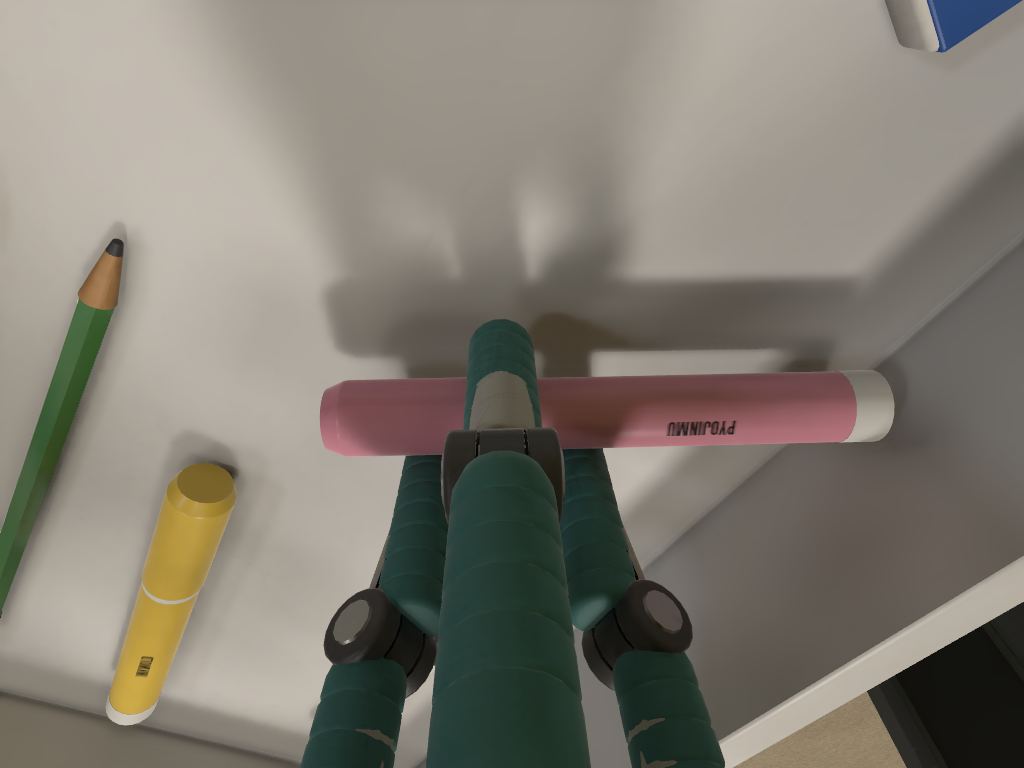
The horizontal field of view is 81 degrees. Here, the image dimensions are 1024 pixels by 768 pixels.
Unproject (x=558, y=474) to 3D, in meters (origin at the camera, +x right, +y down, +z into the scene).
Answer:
(0.006, 0.012, 0.079)

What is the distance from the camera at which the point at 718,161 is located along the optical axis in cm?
12.4

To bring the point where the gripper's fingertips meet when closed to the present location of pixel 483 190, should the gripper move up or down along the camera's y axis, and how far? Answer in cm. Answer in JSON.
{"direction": "up", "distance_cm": 5.5}

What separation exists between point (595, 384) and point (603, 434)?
0.011 m

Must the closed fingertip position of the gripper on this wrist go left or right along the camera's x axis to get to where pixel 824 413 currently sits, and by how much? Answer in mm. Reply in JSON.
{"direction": "right", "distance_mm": 68}

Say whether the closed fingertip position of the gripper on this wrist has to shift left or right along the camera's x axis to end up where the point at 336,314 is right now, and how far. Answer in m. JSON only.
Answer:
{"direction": "left", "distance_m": 0.039}

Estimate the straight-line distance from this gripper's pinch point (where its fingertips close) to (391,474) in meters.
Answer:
0.051

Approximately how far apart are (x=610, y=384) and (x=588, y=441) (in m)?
0.013

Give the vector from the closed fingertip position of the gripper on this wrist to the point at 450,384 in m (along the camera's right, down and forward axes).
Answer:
(-0.011, -0.014, -0.003)

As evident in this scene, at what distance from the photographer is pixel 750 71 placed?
0.115 meters

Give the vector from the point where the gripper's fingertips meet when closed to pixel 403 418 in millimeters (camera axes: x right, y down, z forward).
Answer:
(-21, -7, -7)

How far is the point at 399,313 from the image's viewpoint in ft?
0.464

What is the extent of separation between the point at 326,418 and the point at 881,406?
0.118m

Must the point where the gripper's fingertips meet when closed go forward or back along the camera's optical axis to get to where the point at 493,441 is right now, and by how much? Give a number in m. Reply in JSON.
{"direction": "back", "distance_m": 0.050}

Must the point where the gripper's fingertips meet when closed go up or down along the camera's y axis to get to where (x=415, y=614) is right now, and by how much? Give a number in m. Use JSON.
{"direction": "down", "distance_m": 0.027}

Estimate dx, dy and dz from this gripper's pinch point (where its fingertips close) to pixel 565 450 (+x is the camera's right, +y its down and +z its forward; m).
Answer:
(0.014, 0.001, 0.004)

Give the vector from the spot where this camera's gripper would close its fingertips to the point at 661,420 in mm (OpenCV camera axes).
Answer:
(33, -6, -5)

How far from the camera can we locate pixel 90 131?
0.384ft

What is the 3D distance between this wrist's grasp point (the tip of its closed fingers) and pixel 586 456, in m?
0.019

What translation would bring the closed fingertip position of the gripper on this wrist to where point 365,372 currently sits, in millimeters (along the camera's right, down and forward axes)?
(-35, -17, 18)
